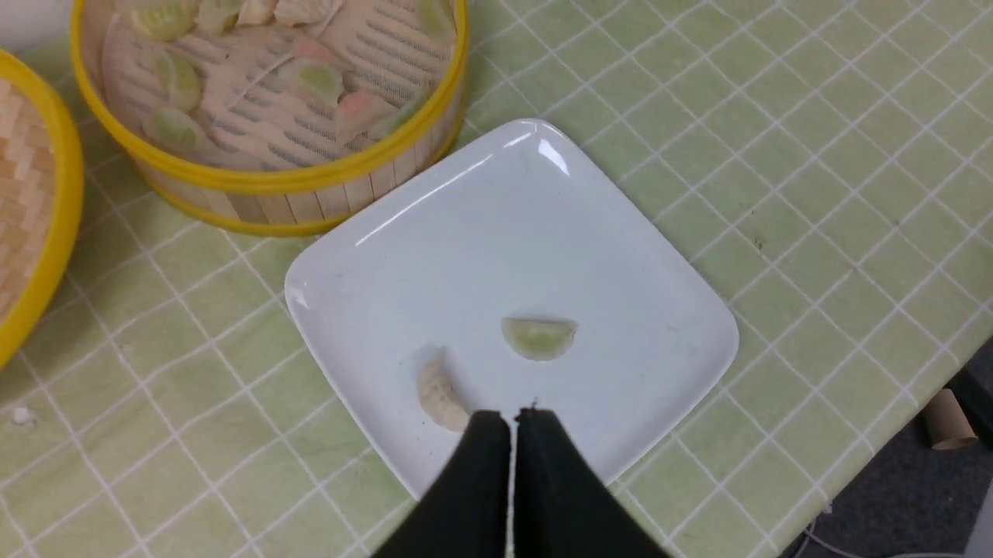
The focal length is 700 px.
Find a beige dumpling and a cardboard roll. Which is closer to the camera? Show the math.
Beige dumpling: pixel (440, 390), depth ≈ 41.9 cm
Cardboard roll: pixel (947, 418), depth ≈ 113.7 cm
Comparison: 41.9 < 113.7
Answer: beige dumpling
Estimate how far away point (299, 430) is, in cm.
43.1
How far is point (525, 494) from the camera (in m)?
0.096
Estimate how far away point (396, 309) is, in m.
0.460
